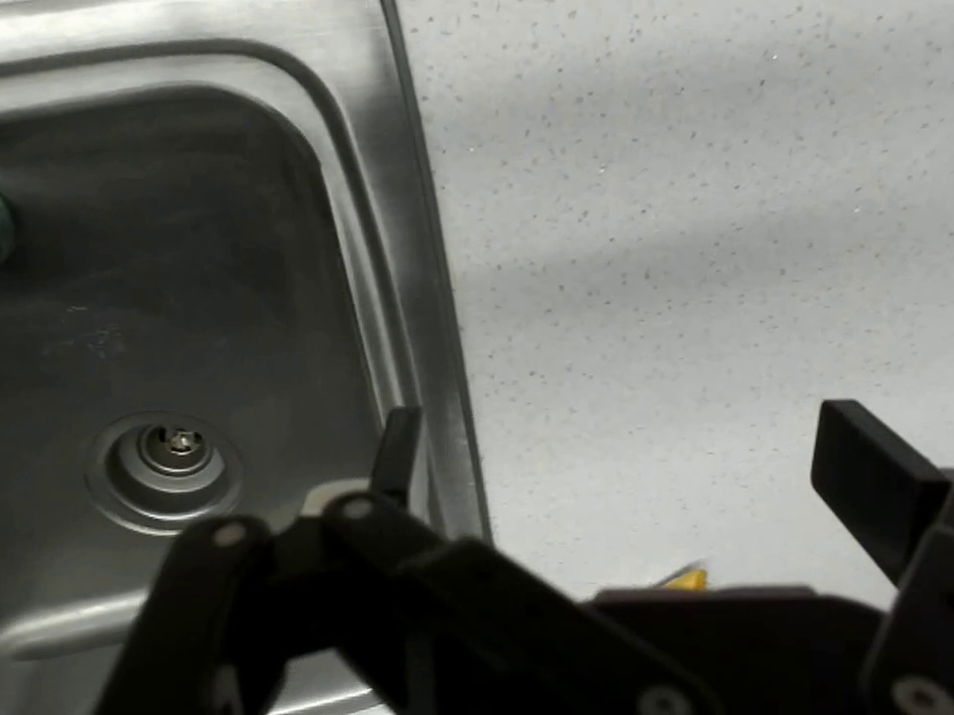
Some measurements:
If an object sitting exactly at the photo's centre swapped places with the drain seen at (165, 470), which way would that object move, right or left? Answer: Left
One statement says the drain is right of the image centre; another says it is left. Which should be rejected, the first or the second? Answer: The first
